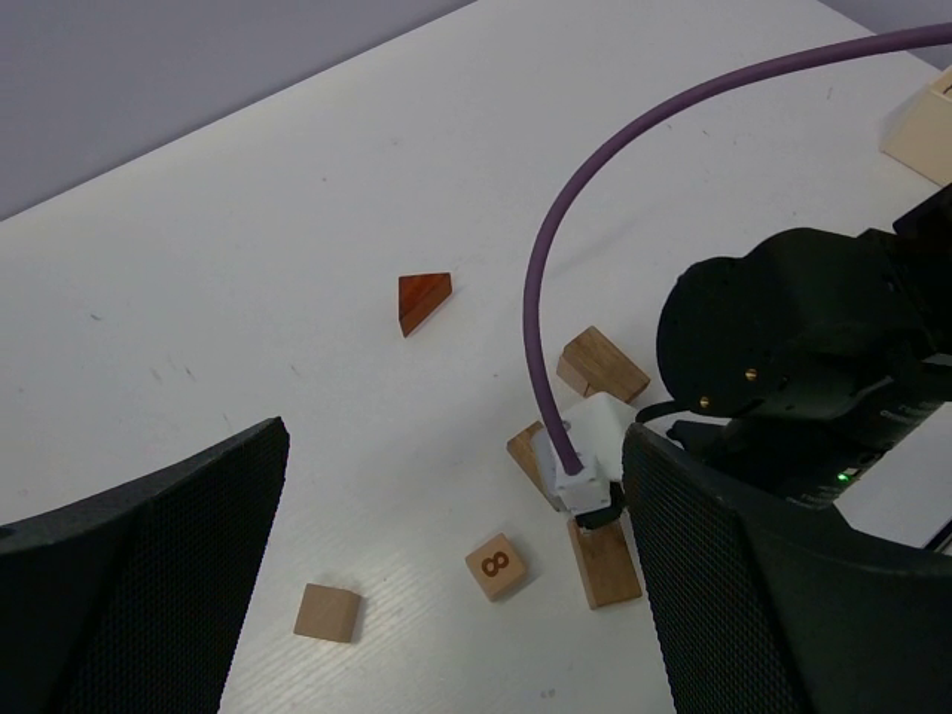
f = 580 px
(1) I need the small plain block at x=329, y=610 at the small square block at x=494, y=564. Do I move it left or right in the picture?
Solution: right
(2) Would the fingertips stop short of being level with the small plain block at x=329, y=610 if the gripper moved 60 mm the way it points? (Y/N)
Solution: N
